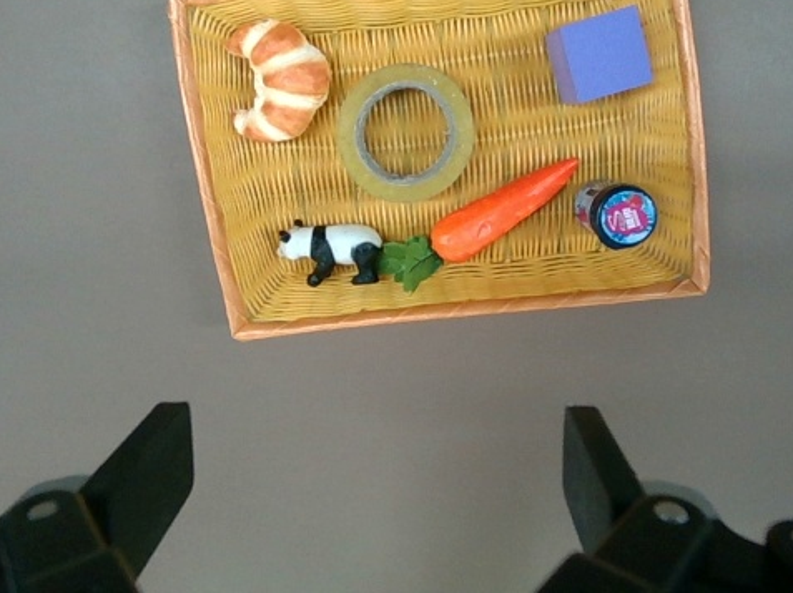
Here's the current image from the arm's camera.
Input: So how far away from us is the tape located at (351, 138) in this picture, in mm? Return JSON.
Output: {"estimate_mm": 517}
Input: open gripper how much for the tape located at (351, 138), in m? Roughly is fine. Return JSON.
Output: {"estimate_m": 0.11}
